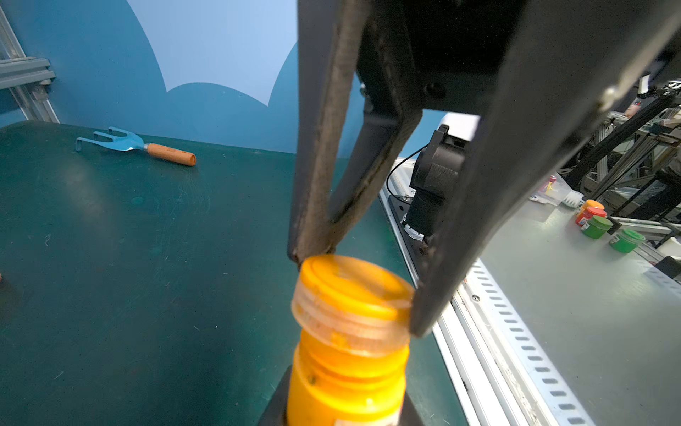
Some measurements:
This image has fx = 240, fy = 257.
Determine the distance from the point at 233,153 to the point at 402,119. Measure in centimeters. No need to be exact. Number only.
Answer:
48
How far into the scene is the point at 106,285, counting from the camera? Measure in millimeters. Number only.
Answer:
243
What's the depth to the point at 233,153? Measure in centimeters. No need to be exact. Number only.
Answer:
50
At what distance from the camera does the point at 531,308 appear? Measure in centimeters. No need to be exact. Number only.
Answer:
33
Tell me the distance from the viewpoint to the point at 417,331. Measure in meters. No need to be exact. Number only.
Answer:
0.06
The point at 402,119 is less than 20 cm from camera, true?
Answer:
yes
